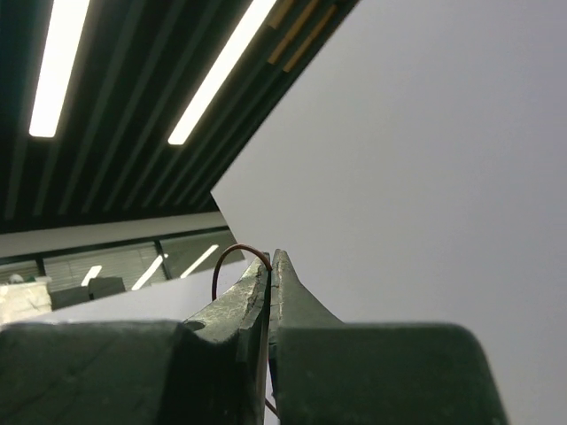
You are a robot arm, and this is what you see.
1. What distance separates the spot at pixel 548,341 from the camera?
1.9 ft
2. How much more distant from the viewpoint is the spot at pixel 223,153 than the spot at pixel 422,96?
9.0 ft
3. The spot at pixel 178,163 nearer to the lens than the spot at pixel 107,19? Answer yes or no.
No
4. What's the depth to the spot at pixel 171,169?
10.7 ft
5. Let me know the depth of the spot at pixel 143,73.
8.0 ft
